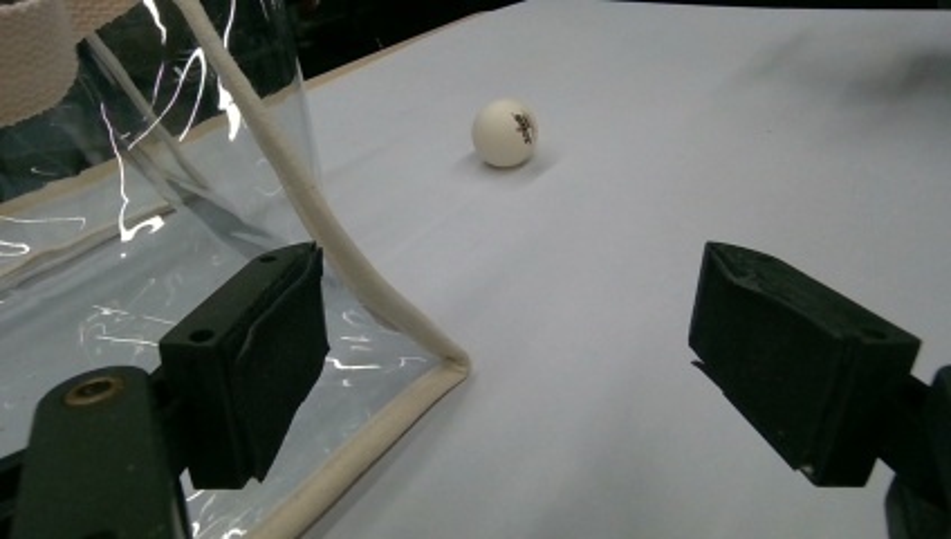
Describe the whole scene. Two dark gripper fingers reach over a pale, flat surface. A small white ball with a dark printed mark rests beyond them, and a clear plastic bag with beige trim sits on the left. The background at the top is dark.
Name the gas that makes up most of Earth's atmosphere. Nitrogen.
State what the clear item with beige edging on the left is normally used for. Holding and carrying things.
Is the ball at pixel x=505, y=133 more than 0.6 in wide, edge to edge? yes
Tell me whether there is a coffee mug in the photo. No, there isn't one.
